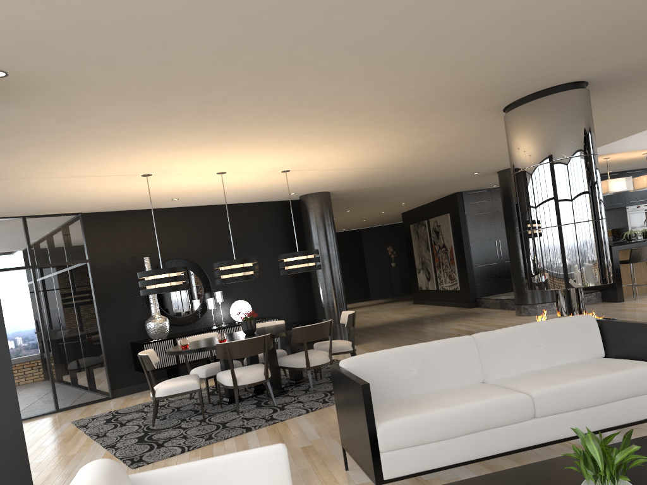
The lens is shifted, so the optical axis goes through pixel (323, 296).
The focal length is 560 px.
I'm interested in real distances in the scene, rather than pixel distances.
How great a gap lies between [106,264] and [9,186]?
253cm

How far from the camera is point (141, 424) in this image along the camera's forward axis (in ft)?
20.2

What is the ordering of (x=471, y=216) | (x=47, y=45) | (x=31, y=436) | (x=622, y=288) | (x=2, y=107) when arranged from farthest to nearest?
1. (x=471, y=216)
2. (x=622, y=288)
3. (x=31, y=436)
4. (x=2, y=107)
5. (x=47, y=45)

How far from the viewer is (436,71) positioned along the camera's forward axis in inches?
163

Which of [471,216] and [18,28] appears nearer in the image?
[18,28]

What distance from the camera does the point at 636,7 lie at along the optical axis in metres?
3.49

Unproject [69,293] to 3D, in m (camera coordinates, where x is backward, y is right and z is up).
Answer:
(-7.90, -3.59, 0.03)

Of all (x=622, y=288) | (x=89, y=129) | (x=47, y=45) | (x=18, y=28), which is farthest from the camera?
(x=622, y=288)

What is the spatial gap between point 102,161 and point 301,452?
130 inches

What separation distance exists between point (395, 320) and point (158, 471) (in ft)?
36.3

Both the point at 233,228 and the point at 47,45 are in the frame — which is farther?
the point at 233,228

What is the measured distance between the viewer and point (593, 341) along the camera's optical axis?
13.2ft

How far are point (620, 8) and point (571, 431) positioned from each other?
8.62 feet

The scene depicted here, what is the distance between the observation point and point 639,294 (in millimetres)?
11010

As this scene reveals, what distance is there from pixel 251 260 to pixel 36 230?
334 centimetres

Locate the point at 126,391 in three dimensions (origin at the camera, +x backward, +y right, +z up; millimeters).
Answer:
(-8254, -2912, -1420)

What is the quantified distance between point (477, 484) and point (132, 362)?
22.5ft

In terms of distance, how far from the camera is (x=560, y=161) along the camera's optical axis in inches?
200

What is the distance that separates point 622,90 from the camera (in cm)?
558

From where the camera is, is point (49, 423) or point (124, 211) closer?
point (49, 423)

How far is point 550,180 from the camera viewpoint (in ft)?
16.9

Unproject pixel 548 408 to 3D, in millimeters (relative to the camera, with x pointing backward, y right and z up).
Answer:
(-3284, 1323, -662)

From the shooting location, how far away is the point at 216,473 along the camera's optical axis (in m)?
2.13
